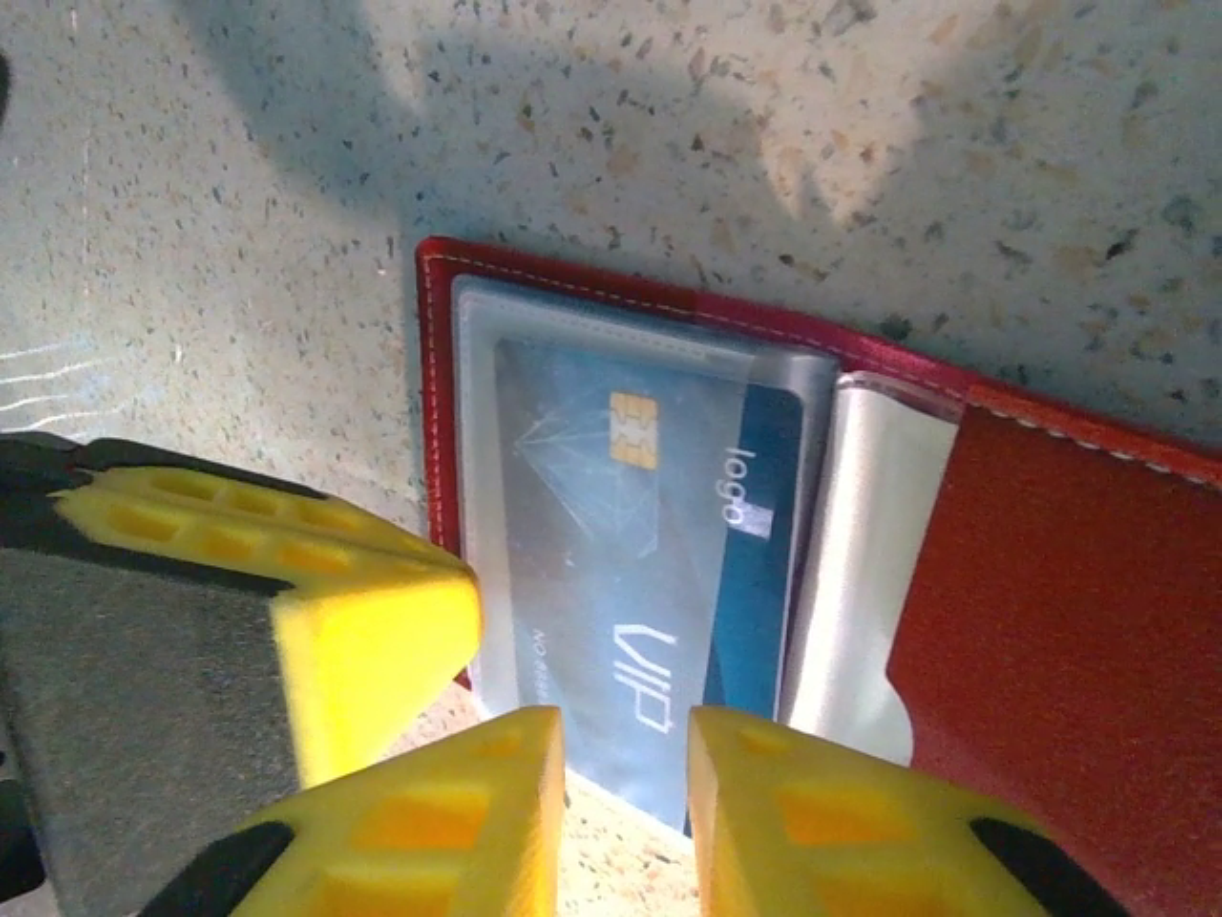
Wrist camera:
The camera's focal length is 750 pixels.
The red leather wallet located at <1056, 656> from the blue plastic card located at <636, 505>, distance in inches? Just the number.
2.3
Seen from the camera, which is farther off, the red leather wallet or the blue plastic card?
blue plastic card
